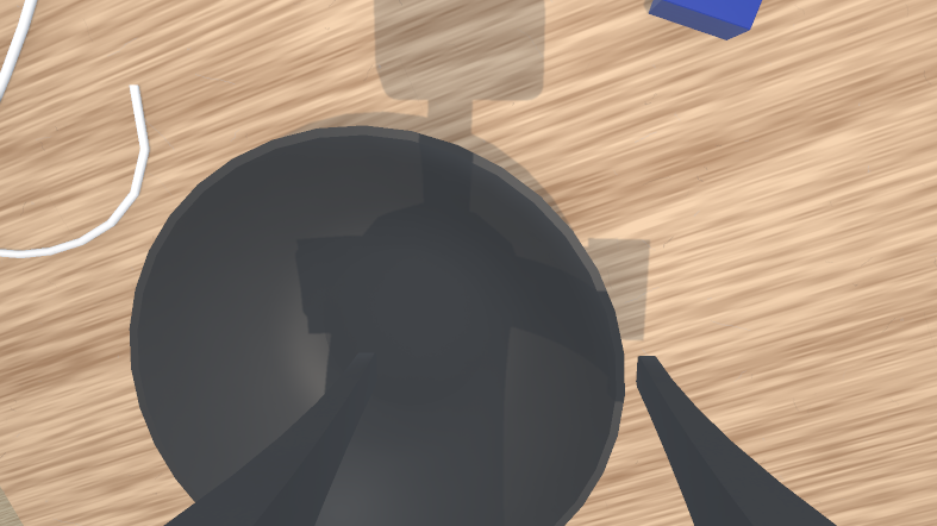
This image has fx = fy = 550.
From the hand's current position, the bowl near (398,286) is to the left.
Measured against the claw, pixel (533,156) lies right.
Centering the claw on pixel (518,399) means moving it 0.5 centimetres to the right and 4.2 centimetres down.
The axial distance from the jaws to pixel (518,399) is 5.7 centimetres.
